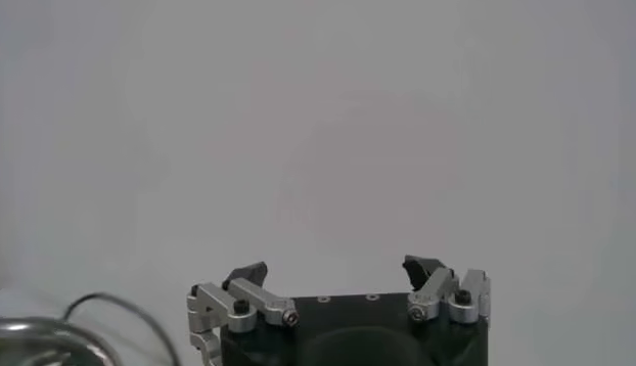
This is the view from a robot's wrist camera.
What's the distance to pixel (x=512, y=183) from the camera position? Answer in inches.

Close to 11.2 in.

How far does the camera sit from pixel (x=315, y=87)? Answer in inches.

12.7 in or so.

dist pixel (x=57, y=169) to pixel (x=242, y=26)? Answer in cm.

approx 37.0 cm

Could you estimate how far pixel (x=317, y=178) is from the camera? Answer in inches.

Approximately 13.6 in.

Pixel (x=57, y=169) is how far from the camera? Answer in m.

The depth is 0.492 m.

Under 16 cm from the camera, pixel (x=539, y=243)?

No.

